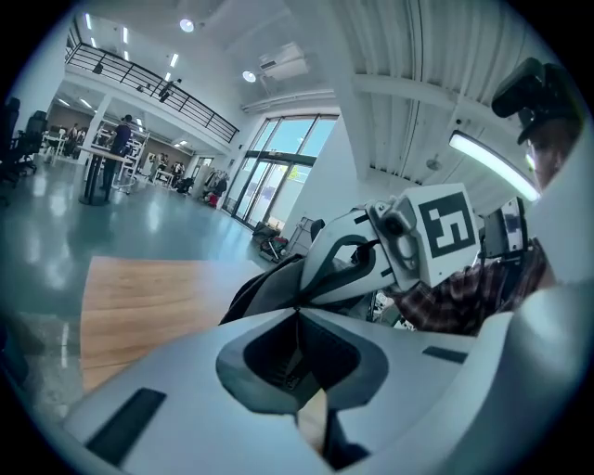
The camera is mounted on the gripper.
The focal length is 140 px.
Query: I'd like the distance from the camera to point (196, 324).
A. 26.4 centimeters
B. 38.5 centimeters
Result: B
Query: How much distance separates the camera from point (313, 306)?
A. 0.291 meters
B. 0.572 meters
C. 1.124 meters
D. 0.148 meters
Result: D
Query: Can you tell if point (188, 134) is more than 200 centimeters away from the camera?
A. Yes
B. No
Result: A
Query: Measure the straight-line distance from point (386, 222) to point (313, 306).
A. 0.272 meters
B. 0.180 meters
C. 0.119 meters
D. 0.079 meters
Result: C
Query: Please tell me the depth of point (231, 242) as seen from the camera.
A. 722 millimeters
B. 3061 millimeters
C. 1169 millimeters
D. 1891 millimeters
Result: B
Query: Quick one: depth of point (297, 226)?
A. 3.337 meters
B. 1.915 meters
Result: A
